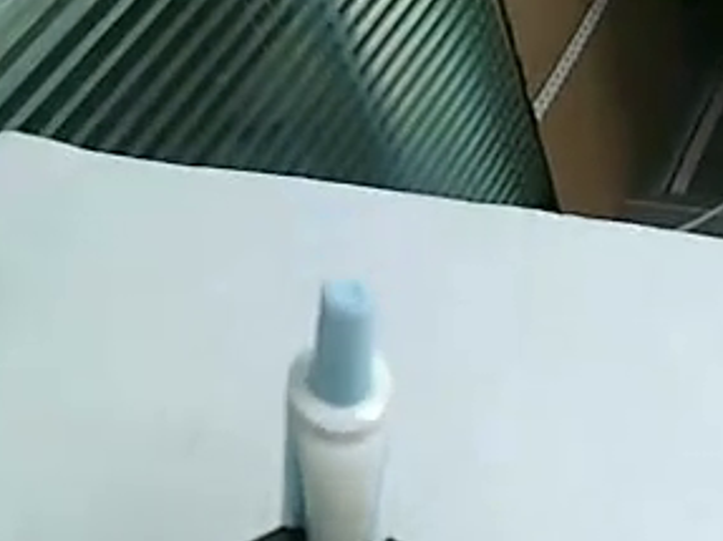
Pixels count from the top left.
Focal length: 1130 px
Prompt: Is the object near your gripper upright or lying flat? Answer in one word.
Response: Upright

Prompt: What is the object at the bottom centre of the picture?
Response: A white tube or bottle with a light blue cap

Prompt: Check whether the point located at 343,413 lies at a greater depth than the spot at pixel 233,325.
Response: no

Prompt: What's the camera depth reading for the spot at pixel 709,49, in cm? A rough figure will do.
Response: 191 centimetres

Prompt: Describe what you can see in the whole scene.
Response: A white tube-like container with a light blue cap stands out against a plain white surface, with small dark tips visible beside it at the bottom edge. Beyond the surface's edge there is a dark green, ribbed or striped area, and a brown area with dark shapes at the upper right.

